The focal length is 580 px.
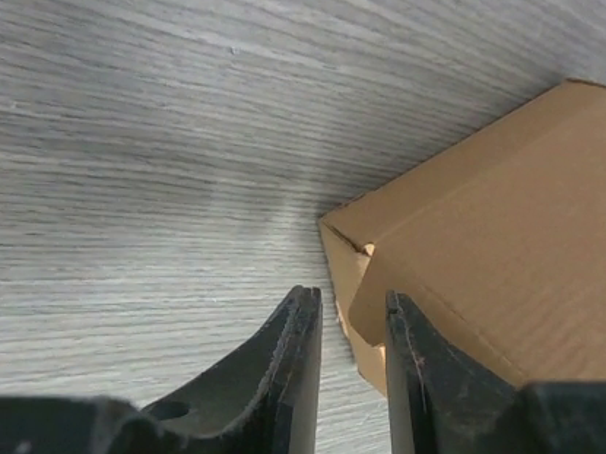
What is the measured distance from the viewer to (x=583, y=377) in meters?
0.132

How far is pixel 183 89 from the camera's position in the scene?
14.9cm

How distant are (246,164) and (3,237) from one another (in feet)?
0.208

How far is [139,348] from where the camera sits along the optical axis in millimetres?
177

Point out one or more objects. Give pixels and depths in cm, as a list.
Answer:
- paper box (581, 241): 16.1 cm

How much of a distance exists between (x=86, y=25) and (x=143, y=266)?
65 mm

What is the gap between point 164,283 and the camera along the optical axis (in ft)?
0.562

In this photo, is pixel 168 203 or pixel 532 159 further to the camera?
pixel 532 159

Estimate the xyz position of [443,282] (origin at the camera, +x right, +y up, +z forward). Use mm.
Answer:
(39, -16, 158)

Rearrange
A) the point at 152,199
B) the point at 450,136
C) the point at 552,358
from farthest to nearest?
the point at 450,136, the point at 152,199, the point at 552,358

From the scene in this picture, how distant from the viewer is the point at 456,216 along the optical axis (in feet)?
0.578

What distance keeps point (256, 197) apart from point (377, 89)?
5.2cm

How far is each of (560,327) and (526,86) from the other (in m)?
0.119

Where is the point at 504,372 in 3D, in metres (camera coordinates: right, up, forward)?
(0.050, -0.036, 0.138)

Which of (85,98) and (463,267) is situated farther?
(463,267)

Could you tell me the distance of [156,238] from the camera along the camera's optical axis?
0.536ft

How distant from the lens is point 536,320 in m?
0.145

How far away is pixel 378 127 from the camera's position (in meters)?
0.190
